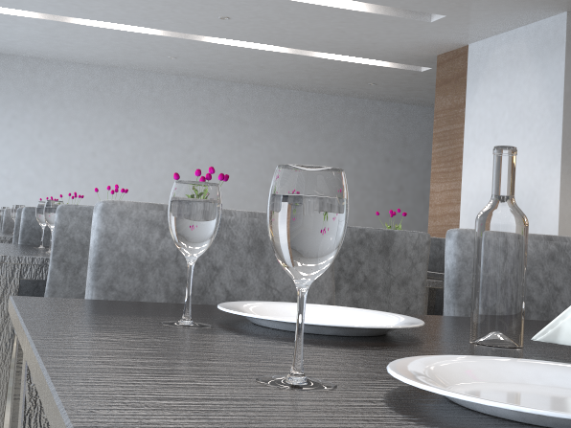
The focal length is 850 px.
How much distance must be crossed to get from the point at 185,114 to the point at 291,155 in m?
1.42

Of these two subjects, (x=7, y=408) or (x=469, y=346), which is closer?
(x=469, y=346)

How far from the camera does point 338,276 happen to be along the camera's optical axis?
2071 mm

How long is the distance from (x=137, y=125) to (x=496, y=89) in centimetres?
435

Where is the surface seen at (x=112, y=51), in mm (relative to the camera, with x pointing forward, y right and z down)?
(8661, -1803, -1698)

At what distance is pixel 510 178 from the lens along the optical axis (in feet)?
2.84

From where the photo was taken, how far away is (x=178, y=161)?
32.4 ft

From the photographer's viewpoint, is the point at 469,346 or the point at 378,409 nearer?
the point at 378,409

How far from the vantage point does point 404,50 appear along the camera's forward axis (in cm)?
783

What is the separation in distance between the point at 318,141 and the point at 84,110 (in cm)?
289

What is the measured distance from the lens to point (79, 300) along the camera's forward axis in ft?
3.25

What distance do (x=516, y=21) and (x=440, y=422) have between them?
6.58 m

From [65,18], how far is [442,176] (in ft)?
12.1

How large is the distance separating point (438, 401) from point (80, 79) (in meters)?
9.39

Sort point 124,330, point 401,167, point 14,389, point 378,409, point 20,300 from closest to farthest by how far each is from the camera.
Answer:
point 378,409
point 124,330
point 20,300
point 14,389
point 401,167

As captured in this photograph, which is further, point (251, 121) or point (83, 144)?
point (251, 121)

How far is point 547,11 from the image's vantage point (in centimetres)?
630

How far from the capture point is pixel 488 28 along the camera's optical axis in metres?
6.87

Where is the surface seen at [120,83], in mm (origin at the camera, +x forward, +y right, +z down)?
(9612, -1907, -1503)

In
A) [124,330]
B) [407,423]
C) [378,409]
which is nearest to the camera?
[407,423]

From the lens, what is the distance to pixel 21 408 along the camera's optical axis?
0.93m

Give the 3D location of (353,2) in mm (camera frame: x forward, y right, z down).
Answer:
(6538, 525, -1646)

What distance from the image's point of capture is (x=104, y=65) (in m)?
9.50
